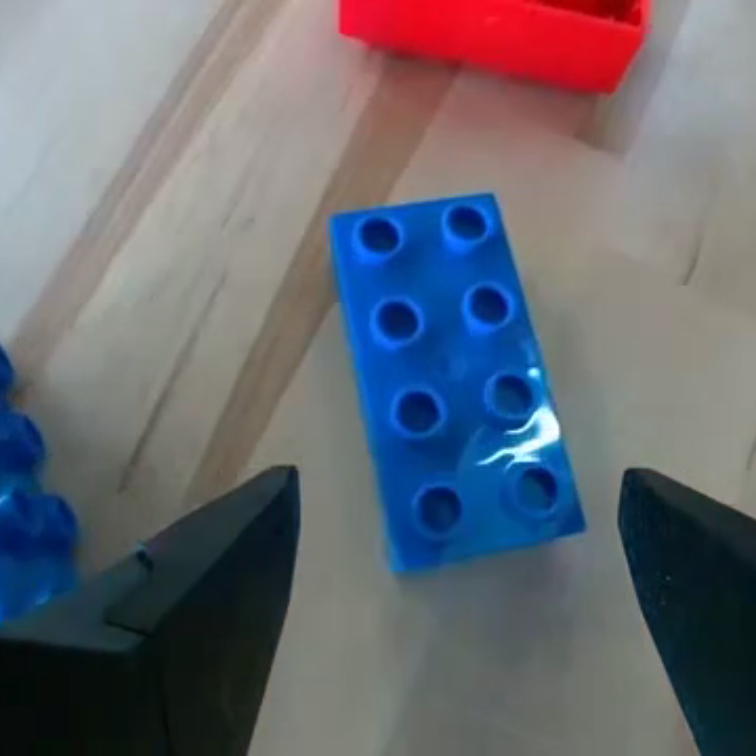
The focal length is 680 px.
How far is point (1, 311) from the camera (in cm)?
13.3
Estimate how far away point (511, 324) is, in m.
0.117
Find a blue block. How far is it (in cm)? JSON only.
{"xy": [454, 379], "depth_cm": 11.4}
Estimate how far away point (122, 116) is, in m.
0.147
